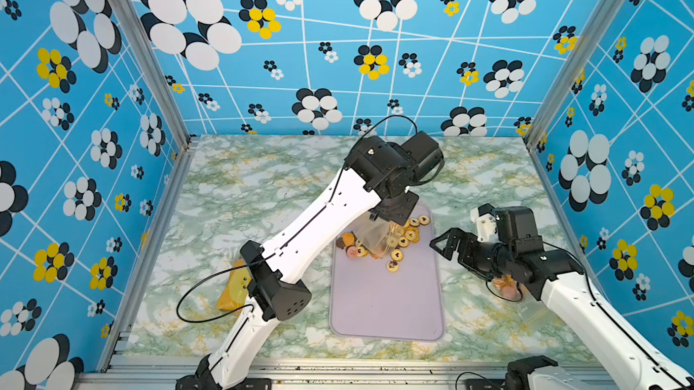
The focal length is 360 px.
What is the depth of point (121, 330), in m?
0.883
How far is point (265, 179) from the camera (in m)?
1.127
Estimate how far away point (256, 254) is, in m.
0.515
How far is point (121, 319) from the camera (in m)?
0.911
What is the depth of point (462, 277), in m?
0.923
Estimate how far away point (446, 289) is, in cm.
90.1
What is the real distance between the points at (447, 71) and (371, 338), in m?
0.765
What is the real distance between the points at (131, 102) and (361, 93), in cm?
65.2
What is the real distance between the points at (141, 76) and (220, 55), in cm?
22.9
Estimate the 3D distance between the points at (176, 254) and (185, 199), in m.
0.175
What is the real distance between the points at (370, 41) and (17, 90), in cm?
78.1
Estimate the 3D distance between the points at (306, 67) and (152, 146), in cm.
52.2
